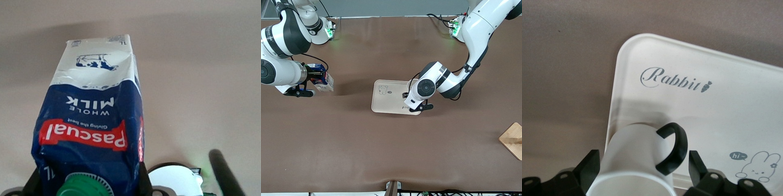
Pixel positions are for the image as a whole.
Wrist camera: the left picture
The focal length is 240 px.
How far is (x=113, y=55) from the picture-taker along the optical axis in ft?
0.65

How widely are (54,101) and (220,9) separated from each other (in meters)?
0.36

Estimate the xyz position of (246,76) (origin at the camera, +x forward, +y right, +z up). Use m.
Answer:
(0.500, 0.232, 0.045)

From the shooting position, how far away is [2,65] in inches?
16.08

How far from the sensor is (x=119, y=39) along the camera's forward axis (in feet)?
0.74

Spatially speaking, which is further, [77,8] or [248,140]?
[248,140]

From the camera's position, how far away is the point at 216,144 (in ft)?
2.03

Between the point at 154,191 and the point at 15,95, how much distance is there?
1.347 ft

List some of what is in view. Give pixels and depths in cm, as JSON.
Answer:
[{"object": "milk", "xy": [93, 121], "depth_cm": 13.8}]

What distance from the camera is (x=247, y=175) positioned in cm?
72.1

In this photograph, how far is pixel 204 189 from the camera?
29.09 inches

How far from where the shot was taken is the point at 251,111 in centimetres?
56.5

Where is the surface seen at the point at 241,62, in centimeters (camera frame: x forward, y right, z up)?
(47.7, 21.5, 7.0)

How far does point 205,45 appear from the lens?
443 mm

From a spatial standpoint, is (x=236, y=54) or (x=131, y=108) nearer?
(x=131, y=108)

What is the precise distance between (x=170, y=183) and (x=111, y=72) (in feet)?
1.65

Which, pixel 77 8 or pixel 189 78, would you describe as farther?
pixel 189 78

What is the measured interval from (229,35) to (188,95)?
0.14 m
